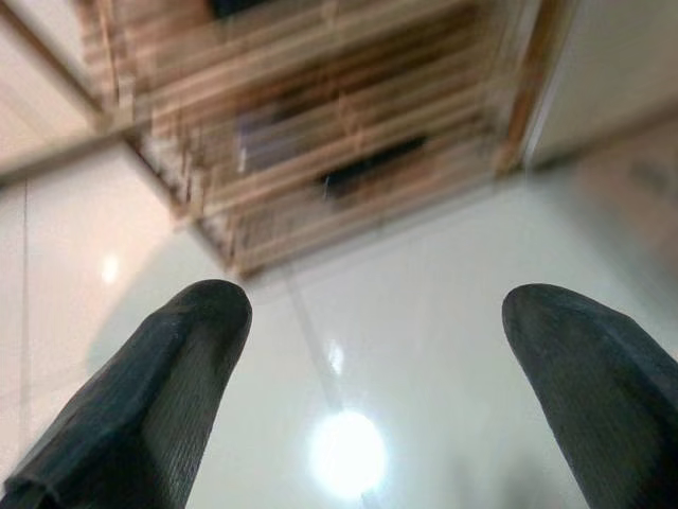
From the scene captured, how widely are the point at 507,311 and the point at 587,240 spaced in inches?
34.04

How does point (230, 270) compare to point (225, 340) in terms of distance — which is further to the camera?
point (230, 270)

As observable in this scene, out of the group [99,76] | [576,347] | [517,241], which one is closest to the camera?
[576,347]

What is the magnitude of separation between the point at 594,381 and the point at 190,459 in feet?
0.226

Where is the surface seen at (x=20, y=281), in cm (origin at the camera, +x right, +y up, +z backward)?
(-75.8, -5.9, -100.7)

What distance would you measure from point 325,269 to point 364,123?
30.6cm

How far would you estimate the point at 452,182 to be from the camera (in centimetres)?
88.2

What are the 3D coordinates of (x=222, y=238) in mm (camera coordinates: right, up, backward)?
(-221, 34, -797)

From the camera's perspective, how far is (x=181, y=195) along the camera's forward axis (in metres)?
0.677

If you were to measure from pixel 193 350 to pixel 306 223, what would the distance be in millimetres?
812

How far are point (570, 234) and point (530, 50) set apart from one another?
364mm

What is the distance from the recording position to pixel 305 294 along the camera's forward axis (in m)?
0.872

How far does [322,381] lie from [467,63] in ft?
2.034

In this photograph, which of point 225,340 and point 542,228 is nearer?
point 225,340

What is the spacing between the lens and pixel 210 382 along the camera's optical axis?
79mm

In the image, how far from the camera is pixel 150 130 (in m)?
0.521

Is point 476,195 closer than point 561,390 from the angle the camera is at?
No

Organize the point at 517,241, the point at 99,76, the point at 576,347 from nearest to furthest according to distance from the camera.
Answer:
the point at 576,347 → the point at 99,76 → the point at 517,241

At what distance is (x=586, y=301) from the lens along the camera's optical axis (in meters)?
0.081

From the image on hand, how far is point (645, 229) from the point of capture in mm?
842

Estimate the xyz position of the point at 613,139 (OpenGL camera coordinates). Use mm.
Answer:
(574, 248, -901)

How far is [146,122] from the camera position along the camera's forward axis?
19.42 inches

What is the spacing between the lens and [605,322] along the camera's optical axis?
7.3 cm
